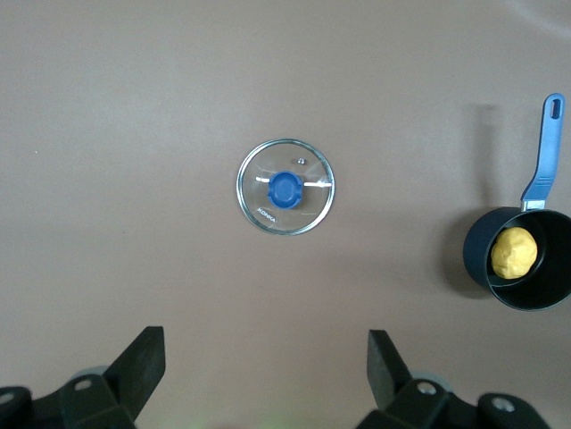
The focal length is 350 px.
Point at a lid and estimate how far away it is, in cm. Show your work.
Pixel: (285, 187)
Edges: (236, 186), (334, 186)
Span in pixels = 334 - 236 = 98 px
True span: about 17.4 cm
Distance = focal length * true span / span in pixels = 350 * 17.4 / 98 = 62.1 cm
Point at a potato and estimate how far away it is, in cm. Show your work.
Pixel: (513, 253)
Edges: (502, 278), (526, 230)
Span in pixels = sqrt((526 - 502)^2 + (278 - 230)^2) = 54 px
True span: about 9.0 cm
Distance = focal length * true span / span in pixels = 350 * 9.0 / 54 = 58.3 cm
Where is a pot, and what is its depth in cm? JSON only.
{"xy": [477, 259], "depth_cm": 59.3}
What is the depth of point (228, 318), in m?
0.659
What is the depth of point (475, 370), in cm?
67.8
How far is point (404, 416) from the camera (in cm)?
8.7
